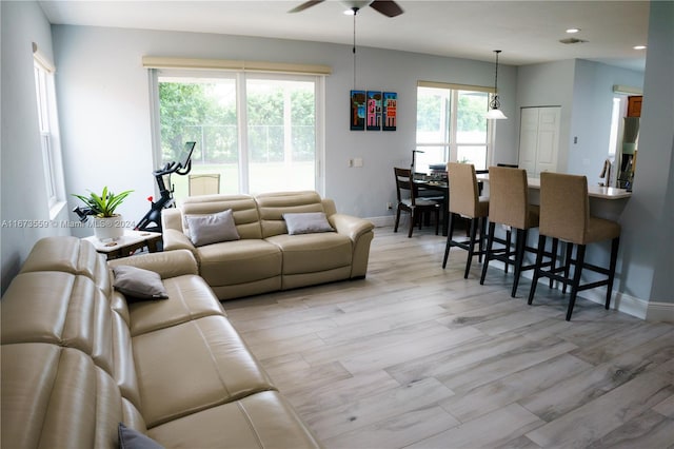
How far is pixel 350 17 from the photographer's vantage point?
4.71 metres

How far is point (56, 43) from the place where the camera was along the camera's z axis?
4820 millimetres

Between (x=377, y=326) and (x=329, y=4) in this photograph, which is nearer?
(x=377, y=326)

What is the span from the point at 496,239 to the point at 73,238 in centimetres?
365

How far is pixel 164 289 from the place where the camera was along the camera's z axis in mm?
2863

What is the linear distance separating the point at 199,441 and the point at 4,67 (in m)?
2.41

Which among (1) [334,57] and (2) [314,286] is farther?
(1) [334,57]

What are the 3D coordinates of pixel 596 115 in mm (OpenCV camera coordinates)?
(4341, -1823, 7625)

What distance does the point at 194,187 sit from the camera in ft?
18.4

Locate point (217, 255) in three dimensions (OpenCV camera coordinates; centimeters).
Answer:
(-100, 26, 383)

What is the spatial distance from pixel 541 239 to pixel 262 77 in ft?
12.7

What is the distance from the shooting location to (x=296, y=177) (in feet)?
20.7

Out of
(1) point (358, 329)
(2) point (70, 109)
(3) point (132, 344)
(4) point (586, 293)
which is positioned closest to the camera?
(3) point (132, 344)

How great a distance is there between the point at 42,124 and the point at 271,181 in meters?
2.65

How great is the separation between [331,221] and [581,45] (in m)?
4.32

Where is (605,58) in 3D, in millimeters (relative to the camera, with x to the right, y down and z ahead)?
(4146, -2566, 7055)

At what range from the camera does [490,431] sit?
7.27ft

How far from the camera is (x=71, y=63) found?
4895 mm

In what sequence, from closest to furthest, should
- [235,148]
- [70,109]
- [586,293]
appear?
1. [586,293]
2. [70,109]
3. [235,148]

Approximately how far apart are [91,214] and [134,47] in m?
2.38

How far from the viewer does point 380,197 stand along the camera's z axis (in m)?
6.93

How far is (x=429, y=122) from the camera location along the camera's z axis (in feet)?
24.0

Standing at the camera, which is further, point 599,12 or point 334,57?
point 334,57
